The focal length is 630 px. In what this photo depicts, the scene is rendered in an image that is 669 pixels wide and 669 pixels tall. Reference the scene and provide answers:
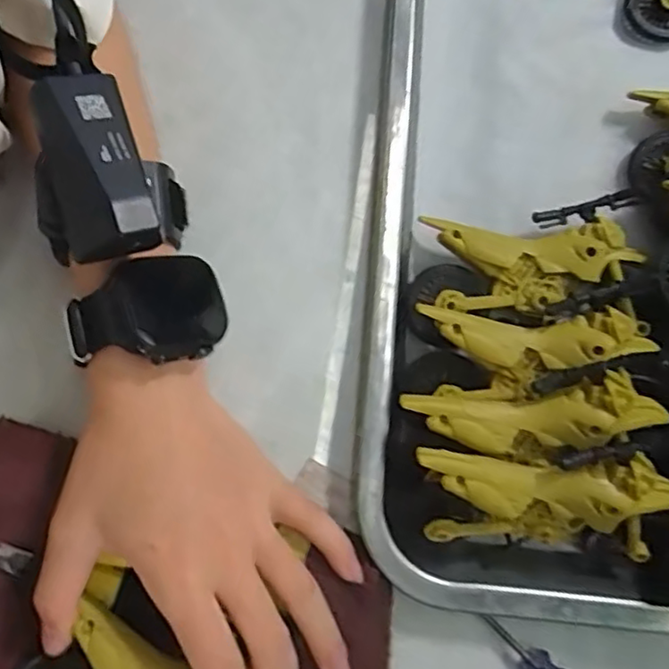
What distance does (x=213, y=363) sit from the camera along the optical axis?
293mm

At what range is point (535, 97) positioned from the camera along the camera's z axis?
0.32 metres

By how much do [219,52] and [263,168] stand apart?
70mm

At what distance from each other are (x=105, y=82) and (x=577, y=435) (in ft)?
0.77

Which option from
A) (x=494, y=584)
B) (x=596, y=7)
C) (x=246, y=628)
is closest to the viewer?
(x=246, y=628)

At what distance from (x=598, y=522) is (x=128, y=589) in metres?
0.20

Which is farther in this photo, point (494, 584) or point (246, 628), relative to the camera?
point (494, 584)

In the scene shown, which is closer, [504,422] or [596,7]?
[504,422]

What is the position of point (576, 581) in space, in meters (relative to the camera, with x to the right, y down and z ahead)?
(0.102, 0.103, 0.297)

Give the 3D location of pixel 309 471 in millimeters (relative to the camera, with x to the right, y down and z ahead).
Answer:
(-13, 61, 302)

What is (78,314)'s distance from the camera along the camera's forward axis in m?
0.24

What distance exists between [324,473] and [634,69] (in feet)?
0.84

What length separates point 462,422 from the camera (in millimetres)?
270

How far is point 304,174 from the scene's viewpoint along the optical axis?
0.32 m

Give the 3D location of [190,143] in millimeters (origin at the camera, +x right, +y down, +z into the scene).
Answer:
(-75, -99, 311)

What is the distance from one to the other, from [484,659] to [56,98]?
29.5 cm

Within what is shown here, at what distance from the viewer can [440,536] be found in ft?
0.92

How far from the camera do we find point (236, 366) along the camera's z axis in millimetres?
296

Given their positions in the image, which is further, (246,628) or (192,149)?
(192,149)

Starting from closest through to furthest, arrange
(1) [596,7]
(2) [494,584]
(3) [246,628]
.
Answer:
(3) [246,628] → (2) [494,584] → (1) [596,7]

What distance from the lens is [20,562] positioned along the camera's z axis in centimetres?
28.2

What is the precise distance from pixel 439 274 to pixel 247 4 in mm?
179

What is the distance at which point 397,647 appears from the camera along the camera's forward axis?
0.30 meters
